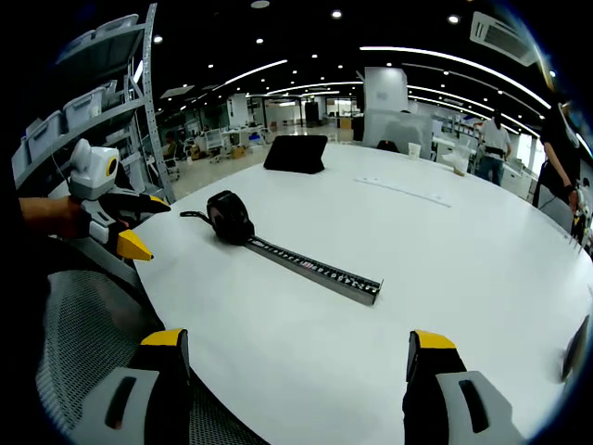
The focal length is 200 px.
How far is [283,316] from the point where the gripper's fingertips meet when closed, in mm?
96

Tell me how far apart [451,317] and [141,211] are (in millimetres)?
476

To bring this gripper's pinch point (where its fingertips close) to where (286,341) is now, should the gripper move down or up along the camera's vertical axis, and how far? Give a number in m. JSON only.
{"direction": "down", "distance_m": 0.051}

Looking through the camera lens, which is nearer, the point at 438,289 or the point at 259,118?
the point at 438,289

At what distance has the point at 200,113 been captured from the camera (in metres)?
4.477

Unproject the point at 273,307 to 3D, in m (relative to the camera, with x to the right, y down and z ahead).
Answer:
(-0.031, 0.087, 0.225)

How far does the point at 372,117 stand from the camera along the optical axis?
1.063 m

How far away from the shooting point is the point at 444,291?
21.2 cm

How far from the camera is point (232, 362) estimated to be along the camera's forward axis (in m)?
0.166

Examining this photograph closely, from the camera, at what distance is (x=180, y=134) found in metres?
4.430

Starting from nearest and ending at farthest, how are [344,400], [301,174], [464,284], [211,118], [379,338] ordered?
[344,400]
[379,338]
[464,284]
[301,174]
[211,118]

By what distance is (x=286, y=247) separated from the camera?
313mm

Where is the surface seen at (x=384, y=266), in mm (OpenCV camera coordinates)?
(123, 45, 264)

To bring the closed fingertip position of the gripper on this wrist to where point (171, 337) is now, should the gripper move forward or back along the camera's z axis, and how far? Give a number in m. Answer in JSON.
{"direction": "back", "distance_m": 0.042}

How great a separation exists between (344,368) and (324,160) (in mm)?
713

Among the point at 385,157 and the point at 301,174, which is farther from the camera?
the point at 385,157

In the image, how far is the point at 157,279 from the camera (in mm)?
270

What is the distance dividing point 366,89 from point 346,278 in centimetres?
553.8

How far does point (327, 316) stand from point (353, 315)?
0.030 m

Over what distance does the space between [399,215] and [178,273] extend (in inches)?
17.24

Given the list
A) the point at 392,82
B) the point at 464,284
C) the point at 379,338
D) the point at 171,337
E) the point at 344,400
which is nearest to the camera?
the point at 171,337

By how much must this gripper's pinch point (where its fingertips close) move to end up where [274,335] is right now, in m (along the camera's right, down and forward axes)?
(-0.031, 0.047, 0.069)

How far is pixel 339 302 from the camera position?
0.223 meters

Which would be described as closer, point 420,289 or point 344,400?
point 344,400

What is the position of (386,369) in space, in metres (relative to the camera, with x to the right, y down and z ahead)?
(0.087, 0.134, 0.148)

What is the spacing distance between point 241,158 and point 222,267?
12.940ft

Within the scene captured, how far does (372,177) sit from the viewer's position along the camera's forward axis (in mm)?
561
